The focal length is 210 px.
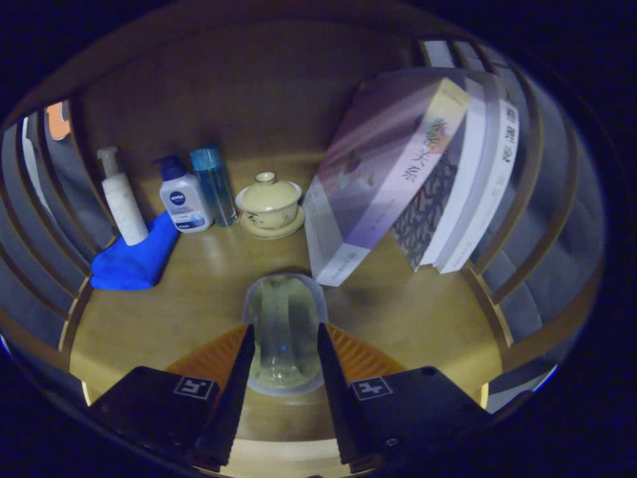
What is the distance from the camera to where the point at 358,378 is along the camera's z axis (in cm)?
7.5

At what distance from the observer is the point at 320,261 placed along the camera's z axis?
206 mm

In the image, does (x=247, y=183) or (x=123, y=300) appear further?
(x=247, y=183)

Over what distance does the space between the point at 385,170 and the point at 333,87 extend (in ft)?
0.554

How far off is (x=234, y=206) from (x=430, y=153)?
0.896 ft

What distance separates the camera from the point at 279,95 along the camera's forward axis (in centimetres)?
19.5

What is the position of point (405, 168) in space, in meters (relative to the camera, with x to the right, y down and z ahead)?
(0.060, -0.054, 0.129)

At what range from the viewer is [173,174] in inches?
8.26

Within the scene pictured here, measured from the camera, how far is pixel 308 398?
0.404 feet

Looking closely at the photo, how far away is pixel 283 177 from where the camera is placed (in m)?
0.286

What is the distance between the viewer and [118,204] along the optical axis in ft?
0.651

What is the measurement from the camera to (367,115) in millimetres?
174

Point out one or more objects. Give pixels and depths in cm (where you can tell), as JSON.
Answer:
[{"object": "wooden back panel", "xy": [259, 93], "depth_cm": 18.8}, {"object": "blue cloth", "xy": [136, 259], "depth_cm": 20.4}, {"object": "saucer", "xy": [273, 234], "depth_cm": 26.2}, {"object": "dark blue pump", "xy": [172, 169], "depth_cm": 20.7}, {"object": "clear glass cup", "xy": [284, 312]}, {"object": "white pump bottle", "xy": [123, 199], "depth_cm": 20.2}]

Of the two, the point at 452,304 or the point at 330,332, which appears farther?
the point at 452,304

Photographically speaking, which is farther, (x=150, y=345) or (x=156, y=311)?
(x=156, y=311)

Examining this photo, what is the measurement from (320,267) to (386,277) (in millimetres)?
78

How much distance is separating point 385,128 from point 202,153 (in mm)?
198

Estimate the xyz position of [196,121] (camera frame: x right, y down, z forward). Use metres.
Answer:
(-0.145, -0.172, 0.194)
